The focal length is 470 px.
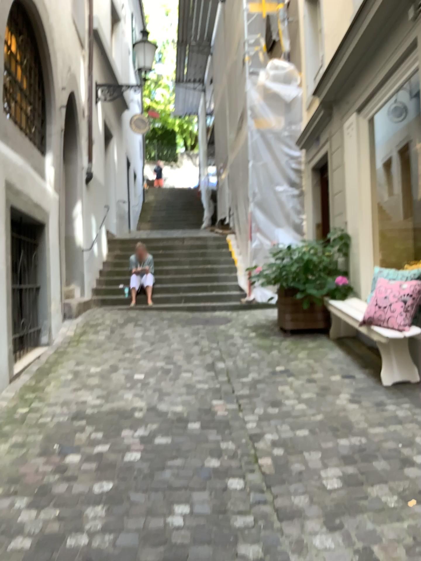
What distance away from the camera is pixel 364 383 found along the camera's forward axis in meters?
3.69

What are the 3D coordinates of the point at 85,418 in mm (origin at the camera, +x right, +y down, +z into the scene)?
(-866, 962, 3248)

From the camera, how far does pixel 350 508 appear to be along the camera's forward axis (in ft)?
7.09

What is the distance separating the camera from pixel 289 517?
213 cm

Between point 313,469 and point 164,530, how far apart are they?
0.89 meters

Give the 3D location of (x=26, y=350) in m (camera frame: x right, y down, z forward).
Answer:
(-1.78, 0.69, 4.54)

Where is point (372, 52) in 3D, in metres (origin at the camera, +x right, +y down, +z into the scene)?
(1.46, -2.05, 4.28)

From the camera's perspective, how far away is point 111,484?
2.40 metres

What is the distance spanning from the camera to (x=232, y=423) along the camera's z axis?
3.17 metres

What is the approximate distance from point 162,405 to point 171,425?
0.37 metres

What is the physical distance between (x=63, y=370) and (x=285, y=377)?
2.04 metres

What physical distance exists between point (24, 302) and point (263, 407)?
2577 mm

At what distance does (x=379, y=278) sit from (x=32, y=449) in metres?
2.90

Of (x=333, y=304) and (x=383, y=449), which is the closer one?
(x=383, y=449)

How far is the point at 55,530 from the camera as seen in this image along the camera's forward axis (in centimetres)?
204

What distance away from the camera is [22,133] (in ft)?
14.4

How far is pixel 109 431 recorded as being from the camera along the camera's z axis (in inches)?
119

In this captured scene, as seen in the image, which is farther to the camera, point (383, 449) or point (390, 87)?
point (390, 87)

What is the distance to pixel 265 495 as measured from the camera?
2.31 metres

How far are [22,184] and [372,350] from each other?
11.8 feet
